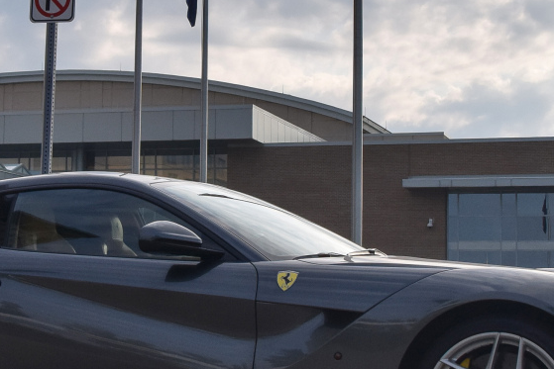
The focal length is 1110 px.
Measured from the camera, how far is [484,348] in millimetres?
4441

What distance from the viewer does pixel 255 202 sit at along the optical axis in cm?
580

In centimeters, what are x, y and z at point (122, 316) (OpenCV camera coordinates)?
(-69, 58, 493)

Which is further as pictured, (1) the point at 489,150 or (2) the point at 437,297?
(1) the point at 489,150

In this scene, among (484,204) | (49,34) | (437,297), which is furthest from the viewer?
(484,204)

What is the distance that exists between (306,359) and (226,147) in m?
34.0

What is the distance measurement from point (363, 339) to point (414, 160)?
33.3 meters

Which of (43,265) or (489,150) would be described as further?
(489,150)

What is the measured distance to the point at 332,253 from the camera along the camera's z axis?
5301 millimetres

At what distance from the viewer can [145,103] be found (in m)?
47.0

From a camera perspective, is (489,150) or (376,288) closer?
(376,288)

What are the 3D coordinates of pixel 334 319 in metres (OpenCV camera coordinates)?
(0.24, 0.56, 4.62)

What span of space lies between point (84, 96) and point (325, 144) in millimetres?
12834

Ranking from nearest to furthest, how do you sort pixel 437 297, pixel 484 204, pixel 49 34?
pixel 437 297 → pixel 49 34 → pixel 484 204

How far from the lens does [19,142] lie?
38758 millimetres

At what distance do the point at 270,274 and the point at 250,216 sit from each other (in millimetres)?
662

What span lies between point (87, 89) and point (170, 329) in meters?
42.5

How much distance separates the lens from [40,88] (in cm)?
4651

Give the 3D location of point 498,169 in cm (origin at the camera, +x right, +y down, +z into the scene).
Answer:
(742, -51, 3722)

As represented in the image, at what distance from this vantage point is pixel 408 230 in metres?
37.5

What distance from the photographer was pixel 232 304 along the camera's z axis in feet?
15.6

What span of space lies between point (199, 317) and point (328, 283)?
0.58 m

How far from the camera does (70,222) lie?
5298 mm
